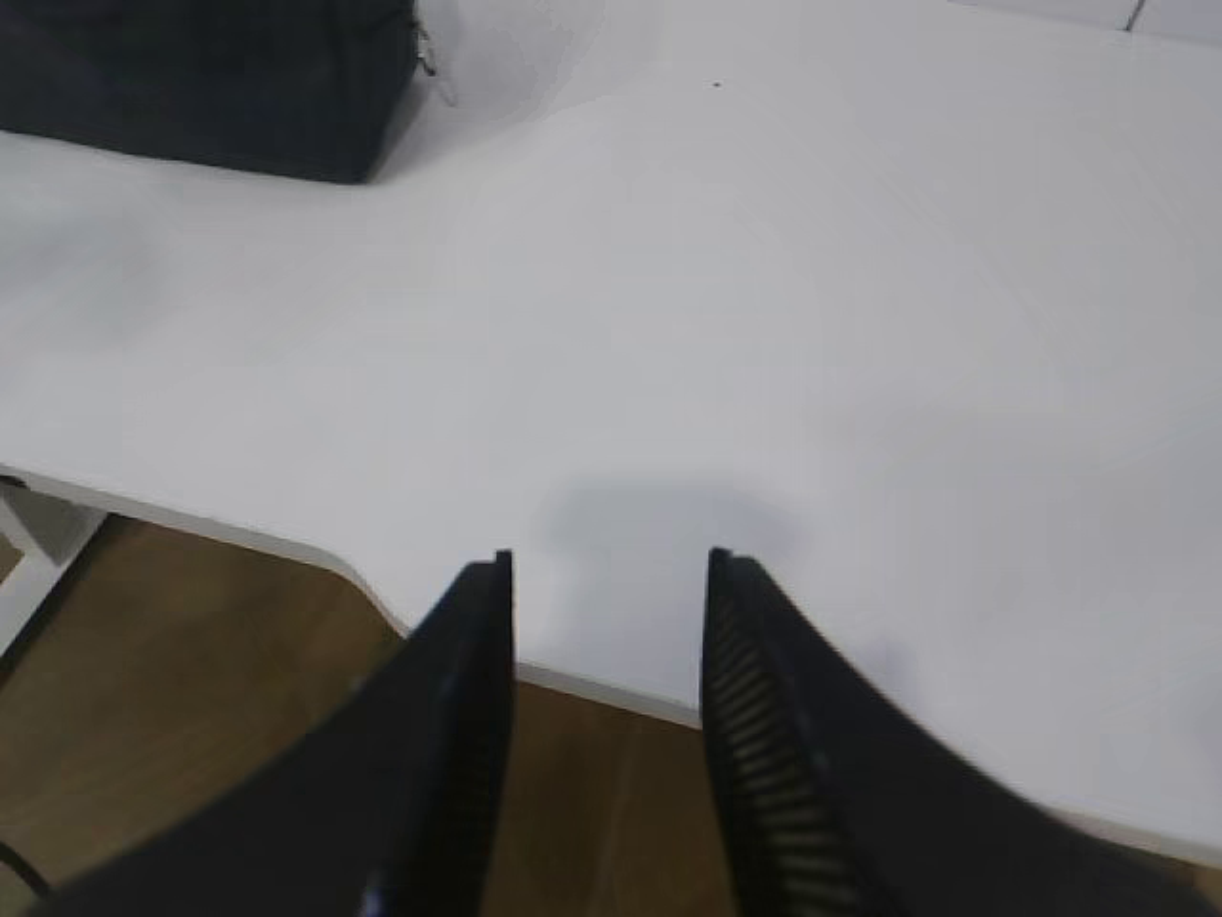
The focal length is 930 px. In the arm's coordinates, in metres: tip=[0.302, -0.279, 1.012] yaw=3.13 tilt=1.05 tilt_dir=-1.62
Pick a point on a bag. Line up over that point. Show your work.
Bag: at (287, 86)
Spot straight below the gripper: (545, 913)
Offset right in the picture ≈ -0.143 m
Offset up in the picture ≈ 0.379 m
Picture right, in the arm's axes = (cos(yaw), sin(yaw)) = (cos(3.13), sin(3.13)) = (-1.000, 0.012)
Picture up, in the arm's axes = (-sin(yaw), cos(yaw)) = (-0.012, -1.000)
Move = offset right · picture right + offset up · picture up = -0.143 · (-1.000, 0.012) + 0.379 · (-0.012, -1.000) = (0.138, -0.381) m
Goal = tip + move = (0.302, -0.279) + (0.138, -0.381) = (0.440, -0.660) m
Length of the move = √(0.138² + (-0.381)²) = 0.405 m
Lined up before moving (within 0.02 m)? 0.405 ≥ 0.02, so no
